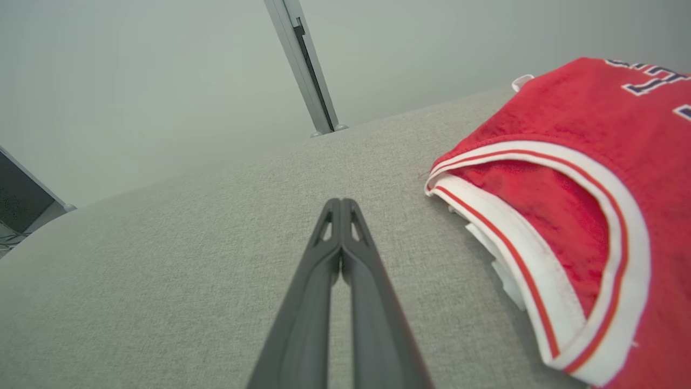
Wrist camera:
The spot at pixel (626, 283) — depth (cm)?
10.6cm
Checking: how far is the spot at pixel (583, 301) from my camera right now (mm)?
110mm
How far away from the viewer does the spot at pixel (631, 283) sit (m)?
0.104m
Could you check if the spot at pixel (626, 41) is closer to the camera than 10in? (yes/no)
no
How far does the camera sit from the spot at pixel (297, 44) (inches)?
23.2in
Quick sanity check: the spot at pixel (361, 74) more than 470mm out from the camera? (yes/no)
yes
